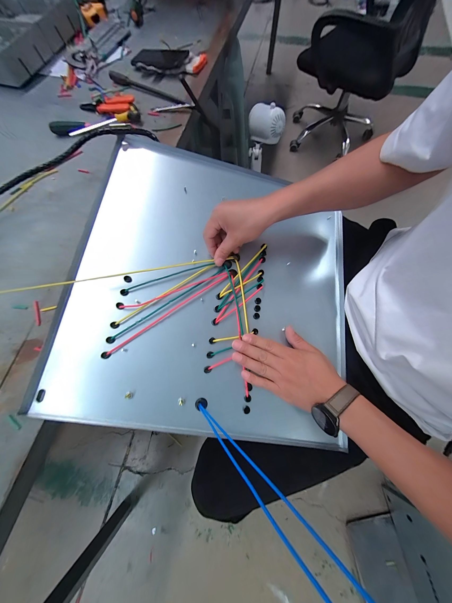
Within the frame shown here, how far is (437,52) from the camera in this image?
1.398 meters

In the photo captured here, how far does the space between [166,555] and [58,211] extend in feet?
3.830

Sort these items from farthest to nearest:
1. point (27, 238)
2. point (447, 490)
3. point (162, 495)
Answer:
1. point (162, 495)
2. point (27, 238)
3. point (447, 490)

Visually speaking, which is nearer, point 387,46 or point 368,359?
point 368,359

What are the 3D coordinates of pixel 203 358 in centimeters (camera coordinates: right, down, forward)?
(-4.0, 10.2, 34.6)

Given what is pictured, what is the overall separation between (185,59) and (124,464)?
4.553ft

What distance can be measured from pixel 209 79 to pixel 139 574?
1610 millimetres

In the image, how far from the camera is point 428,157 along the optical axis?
24.3 centimetres

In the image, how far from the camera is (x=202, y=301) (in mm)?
366

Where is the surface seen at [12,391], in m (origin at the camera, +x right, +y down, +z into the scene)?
(-0.334, 0.141, 0.303)

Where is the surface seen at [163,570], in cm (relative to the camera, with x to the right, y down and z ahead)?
(-22.5, 97.0, 69.7)

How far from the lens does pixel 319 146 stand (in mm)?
1253

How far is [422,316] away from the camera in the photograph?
0.269 metres

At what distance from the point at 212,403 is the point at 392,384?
11.95 inches

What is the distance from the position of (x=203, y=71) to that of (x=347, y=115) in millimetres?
1129

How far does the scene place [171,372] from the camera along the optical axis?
1.093ft

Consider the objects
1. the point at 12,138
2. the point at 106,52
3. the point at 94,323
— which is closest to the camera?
the point at 94,323

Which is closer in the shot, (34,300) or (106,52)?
(34,300)

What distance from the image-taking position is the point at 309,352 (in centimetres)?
33.6

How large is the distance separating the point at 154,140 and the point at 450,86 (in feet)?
1.456

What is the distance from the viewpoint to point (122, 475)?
0.795 meters

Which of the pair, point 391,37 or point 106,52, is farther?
point 391,37

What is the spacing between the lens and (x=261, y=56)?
155.4cm
